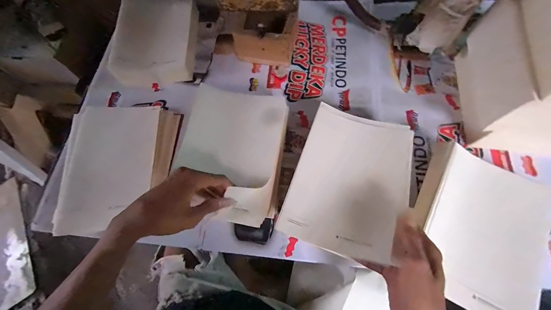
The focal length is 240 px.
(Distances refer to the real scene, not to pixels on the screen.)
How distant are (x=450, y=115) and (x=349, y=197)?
0.309 meters

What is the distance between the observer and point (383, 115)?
1.604 feet

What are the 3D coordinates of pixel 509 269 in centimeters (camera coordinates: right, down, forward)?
(31.5, 15.4, 31.7)

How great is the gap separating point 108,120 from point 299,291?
0.547 meters

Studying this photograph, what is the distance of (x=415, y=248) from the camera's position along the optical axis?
0.271m

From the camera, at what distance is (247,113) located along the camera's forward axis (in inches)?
16.78

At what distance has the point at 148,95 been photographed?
536mm

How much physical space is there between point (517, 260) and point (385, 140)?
0.231 metres

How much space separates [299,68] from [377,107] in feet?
0.631

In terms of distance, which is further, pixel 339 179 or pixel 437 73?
pixel 437 73

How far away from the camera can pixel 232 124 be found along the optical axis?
0.418 meters

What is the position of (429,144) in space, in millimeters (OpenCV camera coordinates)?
(302, -21, 461)

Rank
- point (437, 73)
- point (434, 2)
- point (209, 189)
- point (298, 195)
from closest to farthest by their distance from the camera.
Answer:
point (209, 189), point (298, 195), point (434, 2), point (437, 73)

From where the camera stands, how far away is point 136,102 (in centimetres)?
53.7

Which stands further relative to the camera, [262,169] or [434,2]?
[434,2]

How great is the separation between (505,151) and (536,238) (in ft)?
0.642

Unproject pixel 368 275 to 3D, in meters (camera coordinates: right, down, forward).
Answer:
(0.195, 0.252, 0.494)

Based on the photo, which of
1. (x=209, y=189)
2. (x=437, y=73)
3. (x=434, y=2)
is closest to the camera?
(x=209, y=189)

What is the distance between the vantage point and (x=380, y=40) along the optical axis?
55.7 cm

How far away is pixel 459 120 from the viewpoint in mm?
480

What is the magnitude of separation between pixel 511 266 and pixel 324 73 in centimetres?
44.9

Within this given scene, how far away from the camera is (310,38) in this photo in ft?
1.864
